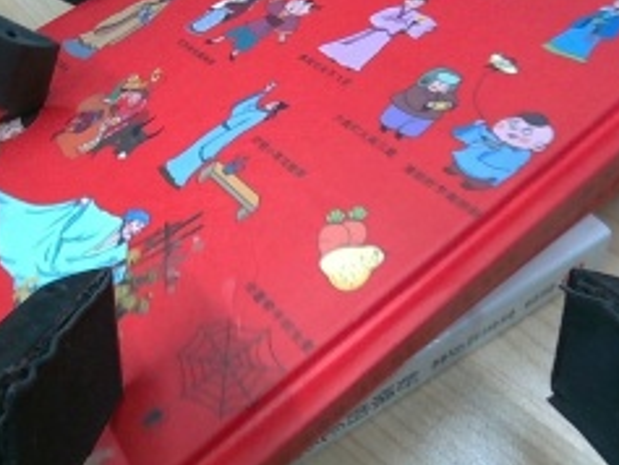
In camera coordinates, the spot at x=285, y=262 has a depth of 11.3 cm.
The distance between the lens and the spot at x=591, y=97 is 12.5 cm.
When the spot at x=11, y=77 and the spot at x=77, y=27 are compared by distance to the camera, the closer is the spot at x=11, y=77.
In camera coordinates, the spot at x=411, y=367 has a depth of 11.9 cm.
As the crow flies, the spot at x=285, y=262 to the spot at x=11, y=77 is 9.3 cm.
